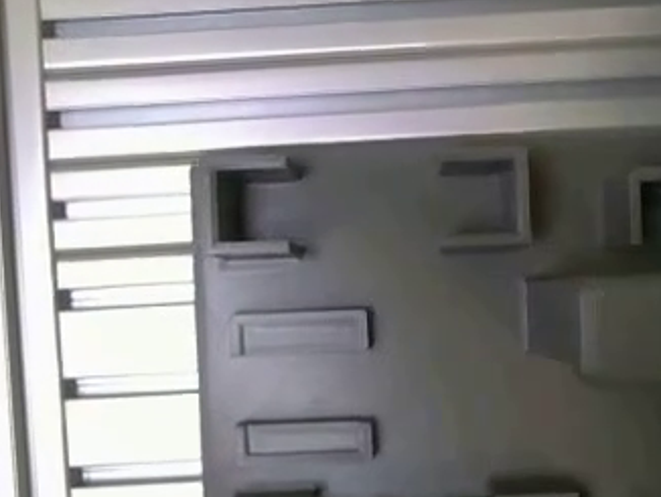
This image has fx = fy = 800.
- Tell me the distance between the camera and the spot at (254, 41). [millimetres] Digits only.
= 364
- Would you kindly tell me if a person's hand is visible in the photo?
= No, there is no hand visible in the photo.
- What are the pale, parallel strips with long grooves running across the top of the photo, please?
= Light-coloured slotted rails or bars
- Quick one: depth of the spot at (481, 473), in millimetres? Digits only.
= 335
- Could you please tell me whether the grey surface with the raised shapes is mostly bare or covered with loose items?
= It is mostly bare, with no obvious loose items lying on it.
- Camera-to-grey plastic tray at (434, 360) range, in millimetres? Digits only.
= 339
